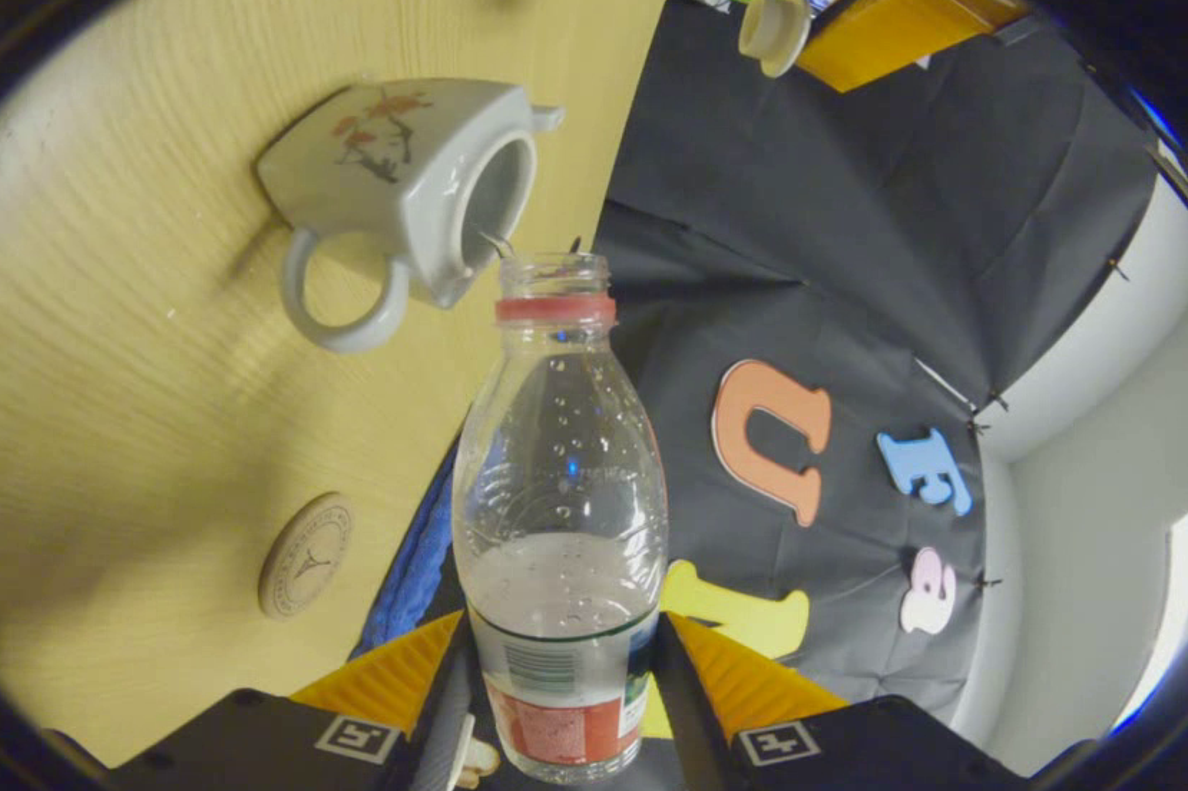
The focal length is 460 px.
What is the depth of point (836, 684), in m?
0.641
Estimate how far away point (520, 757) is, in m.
0.122
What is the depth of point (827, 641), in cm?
67.9
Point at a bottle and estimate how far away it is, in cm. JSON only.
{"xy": [559, 472], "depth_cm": 10.2}
